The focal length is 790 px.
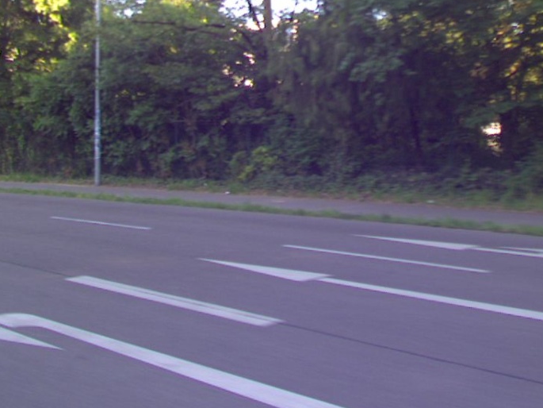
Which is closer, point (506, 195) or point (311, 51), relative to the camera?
point (506, 195)

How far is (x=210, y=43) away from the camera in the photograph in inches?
928

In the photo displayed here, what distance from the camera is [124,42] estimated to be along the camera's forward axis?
22.4 m

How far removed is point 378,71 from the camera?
17.4 metres

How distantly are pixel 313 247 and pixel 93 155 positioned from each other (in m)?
16.8

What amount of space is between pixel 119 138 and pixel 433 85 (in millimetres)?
11612

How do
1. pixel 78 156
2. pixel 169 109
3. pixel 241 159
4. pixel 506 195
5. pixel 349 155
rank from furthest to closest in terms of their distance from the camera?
pixel 78 156 > pixel 169 109 > pixel 241 159 > pixel 349 155 > pixel 506 195

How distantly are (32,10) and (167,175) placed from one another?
38.3 ft

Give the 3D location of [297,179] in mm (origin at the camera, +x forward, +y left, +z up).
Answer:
(19752, -655, 602)

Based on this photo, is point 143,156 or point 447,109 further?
point 143,156

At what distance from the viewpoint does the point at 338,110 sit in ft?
60.2

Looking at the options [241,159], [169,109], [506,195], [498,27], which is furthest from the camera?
[169,109]

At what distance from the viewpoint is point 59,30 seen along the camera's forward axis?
2899 centimetres

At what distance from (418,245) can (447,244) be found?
0.45 metres

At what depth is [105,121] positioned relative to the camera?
80.9 feet

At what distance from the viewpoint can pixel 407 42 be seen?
57.3 feet

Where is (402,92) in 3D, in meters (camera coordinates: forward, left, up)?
(16.39, -2.74, 2.27)

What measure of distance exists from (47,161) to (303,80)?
1230cm

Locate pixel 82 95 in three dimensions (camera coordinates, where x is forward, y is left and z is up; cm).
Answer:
(2484, 598, 334)

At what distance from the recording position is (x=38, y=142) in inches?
1106

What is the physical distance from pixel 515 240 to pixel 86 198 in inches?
442

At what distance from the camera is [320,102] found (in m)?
18.6

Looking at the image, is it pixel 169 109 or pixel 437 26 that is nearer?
pixel 437 26
